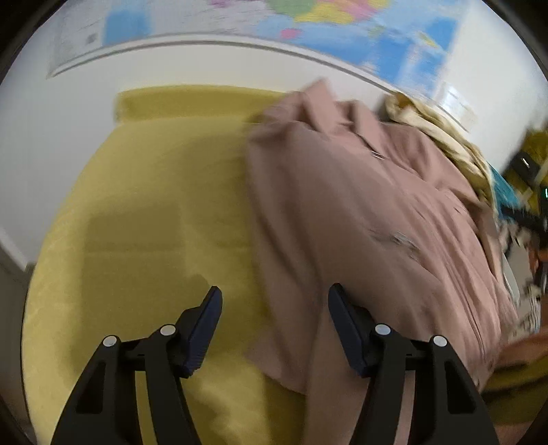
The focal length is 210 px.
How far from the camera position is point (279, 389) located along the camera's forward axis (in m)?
0.115

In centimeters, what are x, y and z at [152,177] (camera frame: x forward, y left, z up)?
(20.5, 13.3, 6.8)

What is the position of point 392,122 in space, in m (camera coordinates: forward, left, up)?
(0.398, -0.286, 0.275)

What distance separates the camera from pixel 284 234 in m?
0.162

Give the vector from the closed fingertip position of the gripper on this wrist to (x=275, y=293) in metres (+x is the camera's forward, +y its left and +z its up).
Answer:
(0.014, -0.002, -0.004)

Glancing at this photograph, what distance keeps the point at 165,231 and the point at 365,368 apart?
17.2 cm

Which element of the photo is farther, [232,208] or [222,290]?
[232,208]

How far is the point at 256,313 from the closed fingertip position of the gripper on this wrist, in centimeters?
2.7

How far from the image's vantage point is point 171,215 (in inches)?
7.06

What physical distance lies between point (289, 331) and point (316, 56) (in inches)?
17.87

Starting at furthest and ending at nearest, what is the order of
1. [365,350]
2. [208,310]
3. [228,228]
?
[228,228] > [208,310] > [365,350]

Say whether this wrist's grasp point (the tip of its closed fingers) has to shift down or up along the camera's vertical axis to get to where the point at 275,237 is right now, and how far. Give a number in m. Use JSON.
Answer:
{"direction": "up", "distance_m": 0.035}

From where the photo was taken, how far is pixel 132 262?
0.143m

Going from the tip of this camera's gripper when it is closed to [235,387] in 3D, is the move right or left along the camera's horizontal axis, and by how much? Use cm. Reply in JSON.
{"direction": "left", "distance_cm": 2.3}

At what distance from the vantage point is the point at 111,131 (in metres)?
0.259

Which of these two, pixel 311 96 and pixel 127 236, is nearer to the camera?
pixel 127 236

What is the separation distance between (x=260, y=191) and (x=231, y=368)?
143mm

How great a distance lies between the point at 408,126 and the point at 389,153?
0.102 meters

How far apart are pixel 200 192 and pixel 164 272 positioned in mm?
95

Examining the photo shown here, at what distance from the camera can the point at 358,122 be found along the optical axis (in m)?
0.356

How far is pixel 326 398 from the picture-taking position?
0.294 ft

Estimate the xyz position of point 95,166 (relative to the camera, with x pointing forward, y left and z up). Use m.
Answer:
(0.196, 0.231, 0.093)

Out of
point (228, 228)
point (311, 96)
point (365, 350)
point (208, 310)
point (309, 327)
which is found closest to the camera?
point (365, 350)

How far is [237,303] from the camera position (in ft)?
0.485

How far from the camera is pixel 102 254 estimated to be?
13.6cm

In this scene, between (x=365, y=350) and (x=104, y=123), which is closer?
(x=365, y=350)
